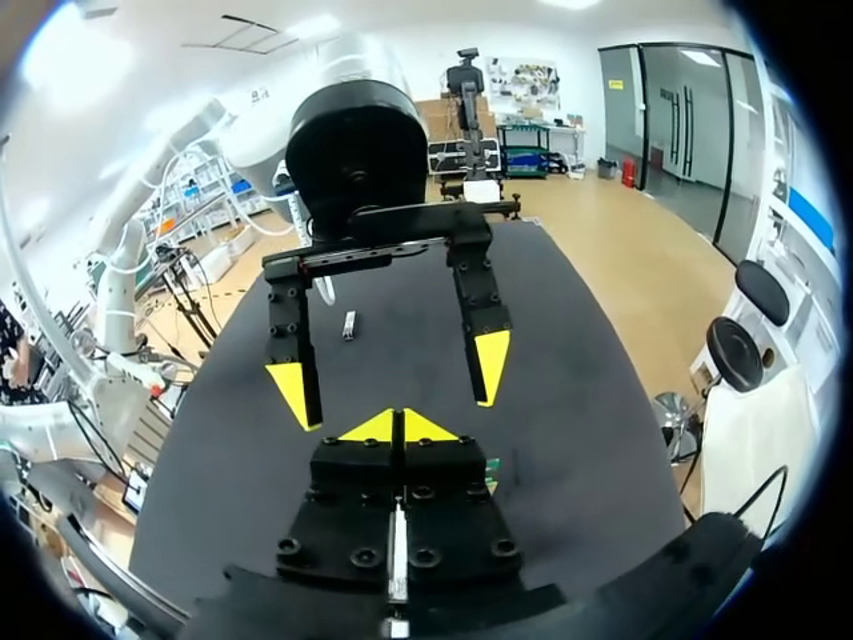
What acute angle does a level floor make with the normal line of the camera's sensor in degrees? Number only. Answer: 42
